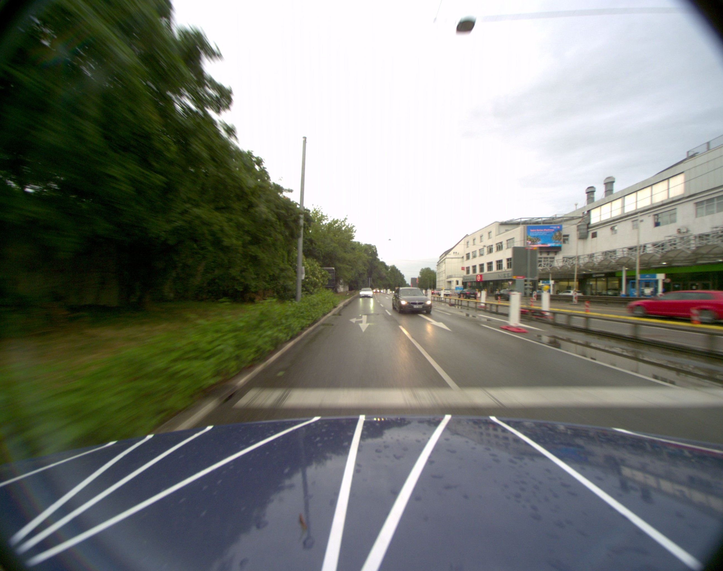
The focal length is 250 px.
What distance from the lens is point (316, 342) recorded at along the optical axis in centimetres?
761

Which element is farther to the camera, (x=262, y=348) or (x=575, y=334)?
(x=575, y=334)

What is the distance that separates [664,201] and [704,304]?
34.8 metres

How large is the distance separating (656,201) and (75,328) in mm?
55087

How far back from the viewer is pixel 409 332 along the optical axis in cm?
909

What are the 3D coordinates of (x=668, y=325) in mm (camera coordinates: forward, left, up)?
(10821, -13009, -1593)

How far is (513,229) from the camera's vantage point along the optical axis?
5011 centimetres

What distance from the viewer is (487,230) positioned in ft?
200

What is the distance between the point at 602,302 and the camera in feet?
82.3

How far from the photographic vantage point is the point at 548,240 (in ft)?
151

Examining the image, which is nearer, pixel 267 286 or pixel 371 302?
pixel 267 286

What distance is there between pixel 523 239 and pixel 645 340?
4618cm

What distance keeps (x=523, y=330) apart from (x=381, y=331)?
5158mm

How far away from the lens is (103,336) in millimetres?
6664

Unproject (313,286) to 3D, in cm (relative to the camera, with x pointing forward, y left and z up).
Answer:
(2236, 434, 19)

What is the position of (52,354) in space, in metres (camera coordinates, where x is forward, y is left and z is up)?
(5.19, 6.34, -1.35)

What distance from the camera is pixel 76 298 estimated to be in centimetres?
938

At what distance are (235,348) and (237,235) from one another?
5.78 metres

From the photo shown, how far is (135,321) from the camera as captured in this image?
348 inches

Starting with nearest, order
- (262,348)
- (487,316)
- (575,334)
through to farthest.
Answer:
(262,348) < (575,334) < (487,316)

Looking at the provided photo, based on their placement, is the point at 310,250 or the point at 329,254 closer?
the point at 310,250

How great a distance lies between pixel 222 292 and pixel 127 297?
4084mm

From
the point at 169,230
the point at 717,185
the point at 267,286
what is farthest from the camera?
the point at 717,185
